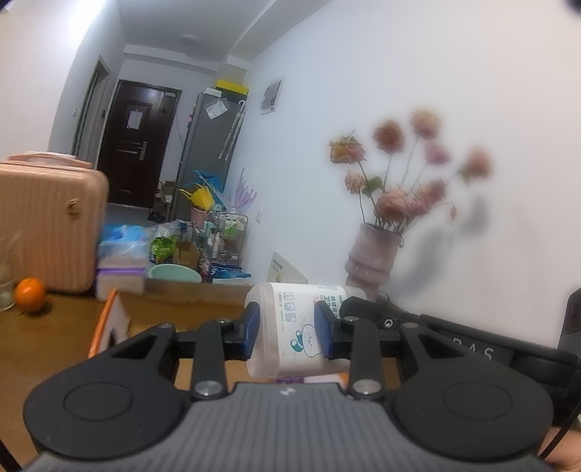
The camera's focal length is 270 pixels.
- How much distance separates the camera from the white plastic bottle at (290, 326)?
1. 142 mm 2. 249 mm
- 1
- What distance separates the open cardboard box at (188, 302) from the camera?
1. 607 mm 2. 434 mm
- 2
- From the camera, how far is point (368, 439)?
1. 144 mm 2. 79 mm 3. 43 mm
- 3
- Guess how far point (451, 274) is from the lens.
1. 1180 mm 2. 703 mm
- 2
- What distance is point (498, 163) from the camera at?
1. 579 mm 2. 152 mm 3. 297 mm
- 1
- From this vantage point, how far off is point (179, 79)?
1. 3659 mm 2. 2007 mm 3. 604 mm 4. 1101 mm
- 1
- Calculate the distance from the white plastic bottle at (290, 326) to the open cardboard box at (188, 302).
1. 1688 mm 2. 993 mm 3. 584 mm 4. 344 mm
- 4
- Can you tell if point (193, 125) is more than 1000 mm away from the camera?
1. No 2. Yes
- 2
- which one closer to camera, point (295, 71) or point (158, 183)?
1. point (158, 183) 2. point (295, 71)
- 2
